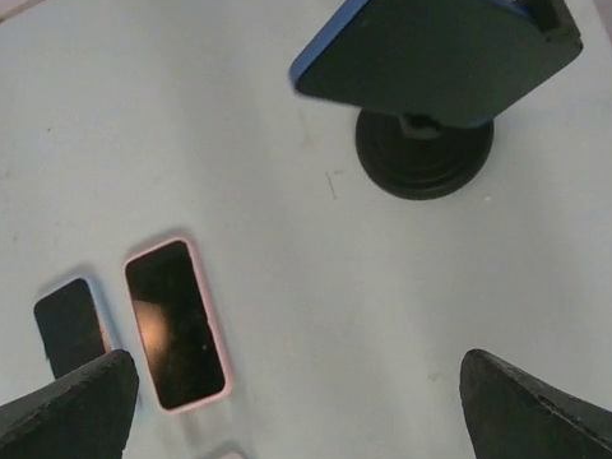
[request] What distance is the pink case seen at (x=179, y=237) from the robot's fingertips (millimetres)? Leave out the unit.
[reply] 379
